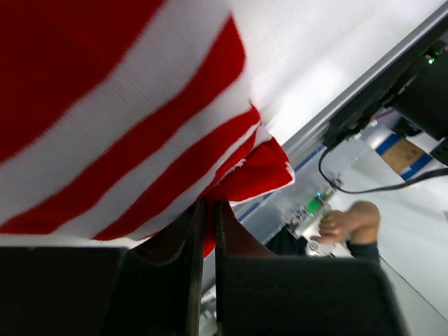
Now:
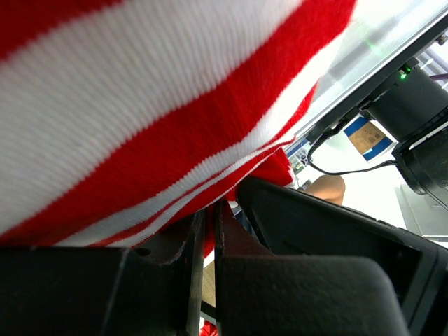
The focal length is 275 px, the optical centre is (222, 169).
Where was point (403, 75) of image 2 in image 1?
[431, 60]
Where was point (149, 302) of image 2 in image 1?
on the gripper
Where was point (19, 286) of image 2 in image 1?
on the gripper
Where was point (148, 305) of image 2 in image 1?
on the gripper
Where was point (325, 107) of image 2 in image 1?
[335, 99]
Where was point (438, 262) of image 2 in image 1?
out of view
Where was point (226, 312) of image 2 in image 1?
on the gripper
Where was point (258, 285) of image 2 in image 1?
on the gripper
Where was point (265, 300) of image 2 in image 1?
on the gripper
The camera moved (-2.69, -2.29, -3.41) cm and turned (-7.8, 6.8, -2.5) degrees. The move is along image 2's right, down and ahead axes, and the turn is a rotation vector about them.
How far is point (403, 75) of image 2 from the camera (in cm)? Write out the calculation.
In image 1: (431, 60)
Lens distortion: small
Corrected for the turn = (431, 60) rotated by (7.8, -6.8, 2.5) degrees = (399, 34)
Parallax in y = 34 − 75 = -41 px
Pixels from centre = 34 − 169 = -135 px
Depth = (focal length × move down − pixels from centre × move ahead) / parallax = (275 × (-2.29) − (-135) × (-3.41)) / (-41) = (-629.75 − 460.35) / (-41) = -1090.1 / (-41) = 26.6 cm
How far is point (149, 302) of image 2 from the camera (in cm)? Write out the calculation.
In image 1: it moves with the camera, so can't triangulate
Depth by eye ≈ 4.0 cm
